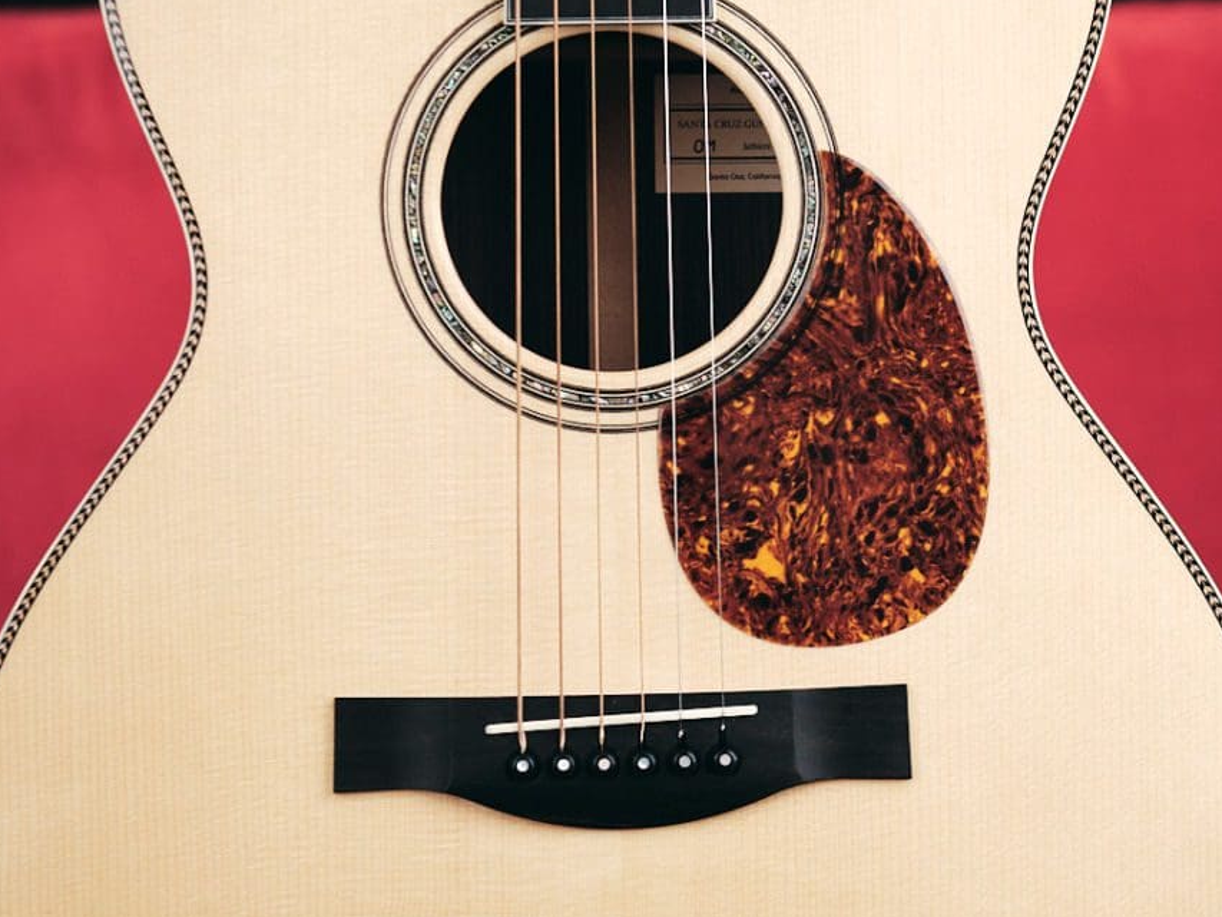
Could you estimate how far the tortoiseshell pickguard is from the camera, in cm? 85.8
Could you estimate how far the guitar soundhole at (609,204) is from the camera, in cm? 86.4
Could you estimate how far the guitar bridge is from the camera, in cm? 84.5
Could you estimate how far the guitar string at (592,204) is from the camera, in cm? 86.5
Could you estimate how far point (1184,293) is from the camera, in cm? 124.0
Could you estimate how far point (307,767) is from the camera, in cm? 84.0
